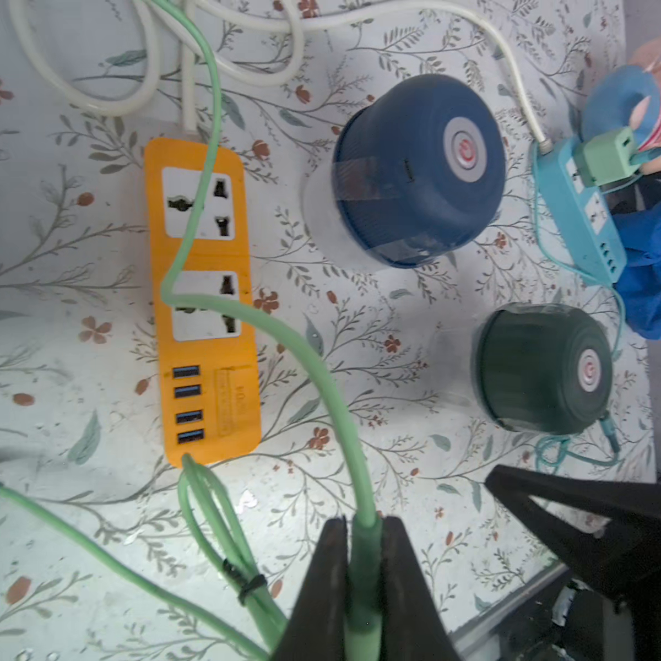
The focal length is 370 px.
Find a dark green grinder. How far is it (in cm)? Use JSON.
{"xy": [542, 366], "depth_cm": 22.6}
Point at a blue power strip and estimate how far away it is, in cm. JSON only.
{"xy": [575, 202], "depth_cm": 37.8}
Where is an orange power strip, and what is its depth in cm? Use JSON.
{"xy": [208, 356], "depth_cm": 19.2}
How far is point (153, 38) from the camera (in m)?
0.202
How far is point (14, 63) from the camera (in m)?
0.180
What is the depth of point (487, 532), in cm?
33.5
